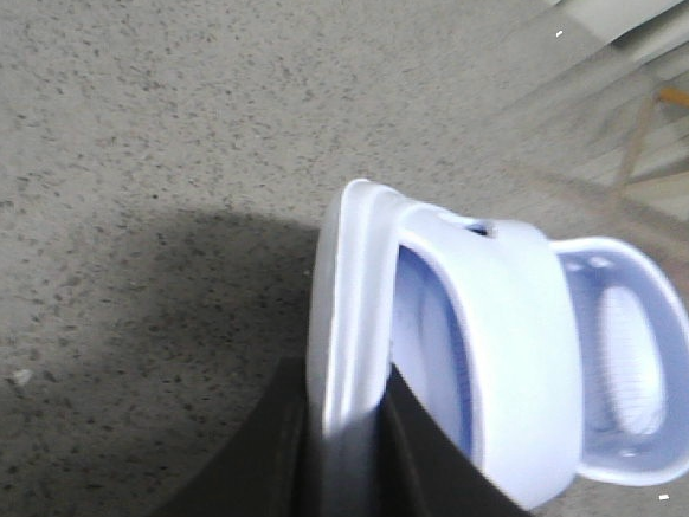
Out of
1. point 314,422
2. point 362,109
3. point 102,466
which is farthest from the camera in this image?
point 362,109

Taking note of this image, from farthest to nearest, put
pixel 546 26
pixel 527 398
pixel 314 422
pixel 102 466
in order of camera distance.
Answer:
pixel 546 26 > pixel 102 466 > pixel 527 398 > pixel 314 422

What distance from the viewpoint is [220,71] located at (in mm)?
254

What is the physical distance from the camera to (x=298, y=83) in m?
0.289

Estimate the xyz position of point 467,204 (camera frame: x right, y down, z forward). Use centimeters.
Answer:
(7.7, -3.4, 36.4)

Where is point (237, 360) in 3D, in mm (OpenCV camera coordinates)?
(-38, 36, 210)

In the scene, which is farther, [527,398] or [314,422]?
[527,398]

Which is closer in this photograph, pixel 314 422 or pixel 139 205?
pixel 314 422

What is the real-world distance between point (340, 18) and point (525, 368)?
0.268 meters

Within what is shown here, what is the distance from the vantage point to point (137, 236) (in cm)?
20.0

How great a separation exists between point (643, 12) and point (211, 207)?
72.2 centimetres

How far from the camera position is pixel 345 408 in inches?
3.72

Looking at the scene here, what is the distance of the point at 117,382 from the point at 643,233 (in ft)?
1.801

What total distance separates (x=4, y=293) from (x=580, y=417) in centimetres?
15.6

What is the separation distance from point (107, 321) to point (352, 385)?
11.4cm

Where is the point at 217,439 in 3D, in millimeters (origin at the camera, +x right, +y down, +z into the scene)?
(-42, 59, 194)

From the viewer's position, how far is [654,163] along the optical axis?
70.9 cm

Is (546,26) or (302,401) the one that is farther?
(546,26)

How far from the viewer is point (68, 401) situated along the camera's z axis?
167mm

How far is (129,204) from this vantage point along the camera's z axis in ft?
0.662

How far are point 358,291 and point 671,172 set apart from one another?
2.557 feet

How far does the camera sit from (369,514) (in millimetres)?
96

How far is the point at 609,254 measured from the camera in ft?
0.746
